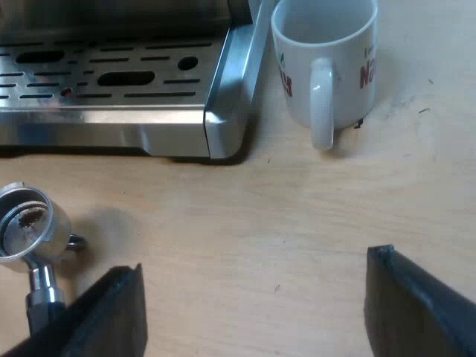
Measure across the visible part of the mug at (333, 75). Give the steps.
Physical size: about 7.9 cm
Endpoints: (280, 75), (375, 75)
Size in the image = 375 - 280 = 95 px
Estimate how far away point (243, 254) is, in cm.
35.2
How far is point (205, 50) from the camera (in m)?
0.414
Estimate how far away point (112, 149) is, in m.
0.446
